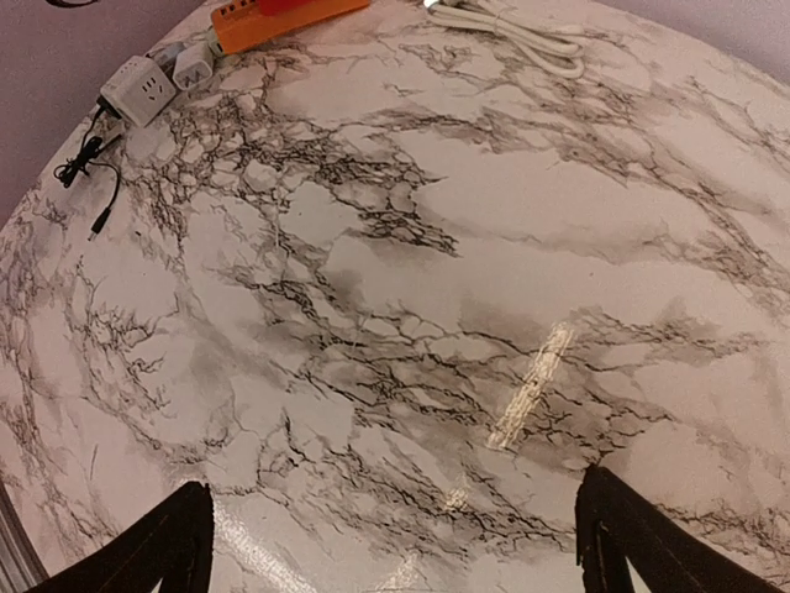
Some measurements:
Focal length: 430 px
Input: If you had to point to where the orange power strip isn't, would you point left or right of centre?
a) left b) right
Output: b) right
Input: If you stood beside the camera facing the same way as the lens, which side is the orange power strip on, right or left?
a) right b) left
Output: b) left
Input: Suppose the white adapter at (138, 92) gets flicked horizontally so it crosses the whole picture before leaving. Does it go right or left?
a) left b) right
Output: b) right
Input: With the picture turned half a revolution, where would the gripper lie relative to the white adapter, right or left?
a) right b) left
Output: b) left
